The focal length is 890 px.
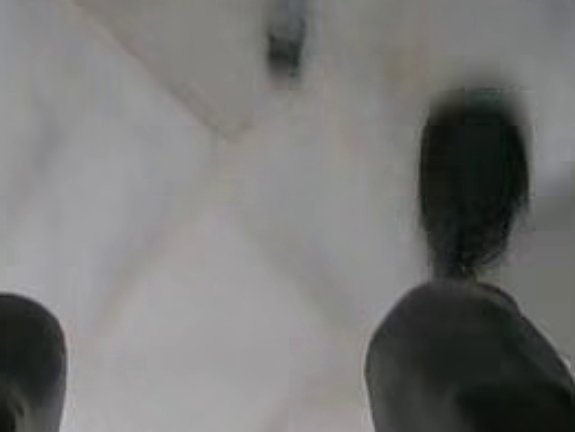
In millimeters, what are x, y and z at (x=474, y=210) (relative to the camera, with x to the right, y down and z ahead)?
(119, -2, 602)

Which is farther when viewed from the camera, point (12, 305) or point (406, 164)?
point (406, 164)

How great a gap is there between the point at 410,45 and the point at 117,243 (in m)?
0.232

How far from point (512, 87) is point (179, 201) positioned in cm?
22.7

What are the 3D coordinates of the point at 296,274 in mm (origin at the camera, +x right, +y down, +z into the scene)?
(5, 40, 608)

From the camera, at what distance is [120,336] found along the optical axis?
1.993 ft

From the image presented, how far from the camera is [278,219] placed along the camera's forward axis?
60.7cm

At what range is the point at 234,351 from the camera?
0.608 metres

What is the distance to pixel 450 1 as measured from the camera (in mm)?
605

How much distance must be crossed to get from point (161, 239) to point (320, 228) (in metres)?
0.107

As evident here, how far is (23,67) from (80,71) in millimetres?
40

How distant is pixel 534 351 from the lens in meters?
0.086

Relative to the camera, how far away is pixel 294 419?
0.609 metres

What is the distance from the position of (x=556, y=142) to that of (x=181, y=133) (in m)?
0.242

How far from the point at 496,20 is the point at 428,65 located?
5.0 cm

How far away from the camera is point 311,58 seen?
603 mm

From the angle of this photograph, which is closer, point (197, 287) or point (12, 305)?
point (12, 305)

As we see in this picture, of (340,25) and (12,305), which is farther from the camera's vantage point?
(340,25)

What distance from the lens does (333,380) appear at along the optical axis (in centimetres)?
60.9

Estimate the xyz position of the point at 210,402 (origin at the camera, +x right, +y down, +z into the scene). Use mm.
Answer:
(-53, 129, 609)

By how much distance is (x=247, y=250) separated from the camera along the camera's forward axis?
0.607 m
